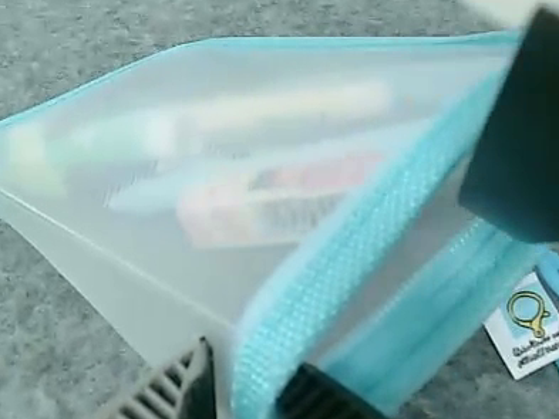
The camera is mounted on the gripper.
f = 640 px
depth of point x=421, y=168:
13.0 cm
point x=265, y=357 depth value:
11.1 cm
nearest to cam (point x=549, y=300|point x=248, y=350):
Point x=248, y=350
point x=336, y=286 to point x=265, y=357 straight line:
1.9 cm
estimated depth of point x=307, y=31:
31.7 cm
distance from point x=421, y=168 to point x=108, y=77:
19.2 cm
lens-to-point x=108, y=77 distance:
28.5 cm
